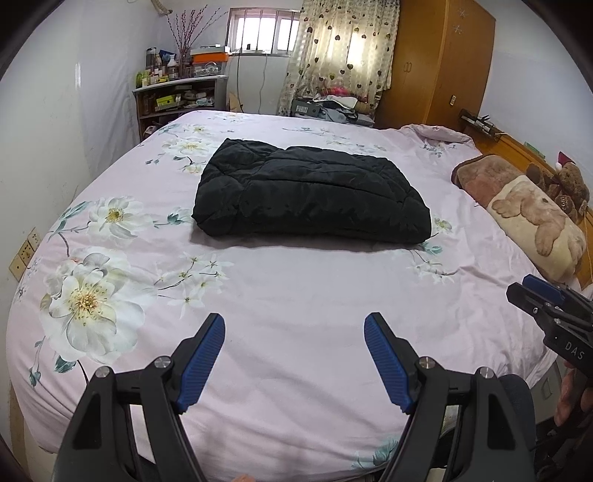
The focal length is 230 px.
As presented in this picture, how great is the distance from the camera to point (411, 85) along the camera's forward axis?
1.16 meters

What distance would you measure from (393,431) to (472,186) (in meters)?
0.96

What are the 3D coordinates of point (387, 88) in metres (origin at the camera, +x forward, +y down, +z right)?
(1.435, -1.431, 0.825)

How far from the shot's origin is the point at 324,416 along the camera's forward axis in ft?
0.68

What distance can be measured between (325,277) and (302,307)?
69 millimetres

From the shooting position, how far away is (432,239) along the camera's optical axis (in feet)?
1.58

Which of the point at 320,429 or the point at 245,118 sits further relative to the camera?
the point at 245,118

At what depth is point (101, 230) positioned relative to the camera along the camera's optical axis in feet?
0.99

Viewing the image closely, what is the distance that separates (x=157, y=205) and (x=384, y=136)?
3.892 feet

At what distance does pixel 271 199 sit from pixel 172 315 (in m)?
0.23

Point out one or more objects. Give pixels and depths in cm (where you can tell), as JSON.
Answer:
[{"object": "jacket", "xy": [311, 197], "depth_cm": 36.0}, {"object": "pink flowered sheet", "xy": [304, 297], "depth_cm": 31.9}, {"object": "brown teddy bear", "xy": [569, 185]}]

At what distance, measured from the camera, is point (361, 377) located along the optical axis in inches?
9.57

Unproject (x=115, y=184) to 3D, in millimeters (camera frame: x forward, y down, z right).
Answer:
(399, -168, -418)

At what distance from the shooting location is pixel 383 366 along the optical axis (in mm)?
86

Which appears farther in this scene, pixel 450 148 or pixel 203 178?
pixel 450 148

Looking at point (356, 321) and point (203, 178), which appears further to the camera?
point (203, 178)

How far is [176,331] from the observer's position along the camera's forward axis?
24.4cm

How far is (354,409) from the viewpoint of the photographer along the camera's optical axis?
0.702 feet
